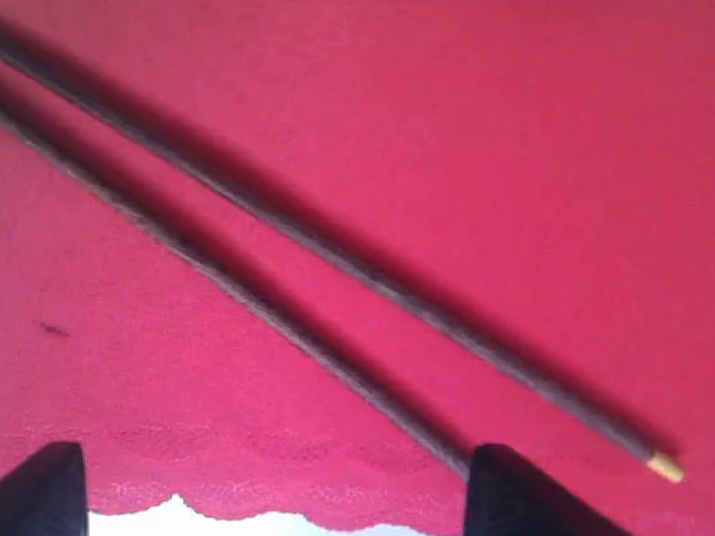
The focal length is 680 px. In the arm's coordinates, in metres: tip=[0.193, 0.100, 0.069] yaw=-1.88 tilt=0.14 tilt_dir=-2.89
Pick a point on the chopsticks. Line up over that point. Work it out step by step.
Chopsticks: at (251, 205)
Spot straight below the gripper: (256, 297)
Gap right in the picture ≈ -0.002 m
Gap up in the picture ≈ 0.027 m
Picture right, in the arm's axes = (cos(yaw), sin(yaw)) = (cos(-1.88), sin(-1.88)) = (-0.304, -0.953)
Picture up, in the arm's axes = (-sin(yaw), cos(yaw)) = (0.953, -0.304)
Move = gap right * picture right + gap up * picture up = -0.002 * (-0.304, -0.953) + 0.027 * (0.953, -0.304) = (0.026, -0.006) m
Goal = tip + move = (0.193, 0.100) + (0.026, -0.006) = (0.219, 0.094) m
Length of the move = sqrt(0.026^2 + (-0.006)^2) = 0.027 m
Lined up before the move (within 0.02 m)? 0.027 >= 0.02, so no
